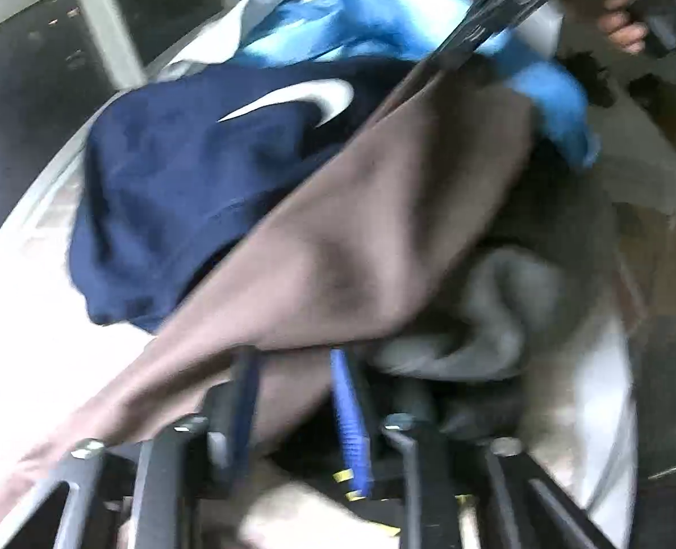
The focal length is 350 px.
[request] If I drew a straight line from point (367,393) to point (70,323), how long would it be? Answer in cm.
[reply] 34.2 cm or so.
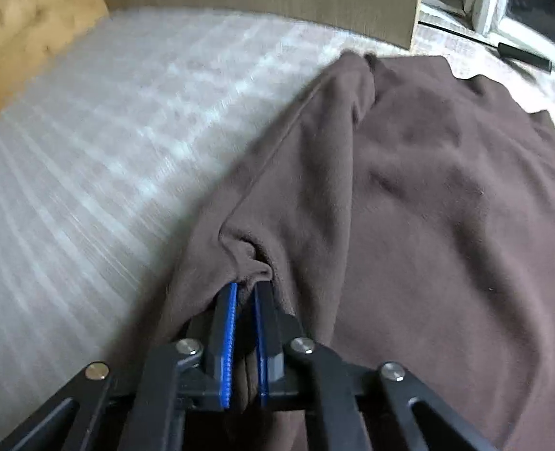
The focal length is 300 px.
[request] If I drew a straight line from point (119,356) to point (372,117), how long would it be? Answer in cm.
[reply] 23.1 cm or so.
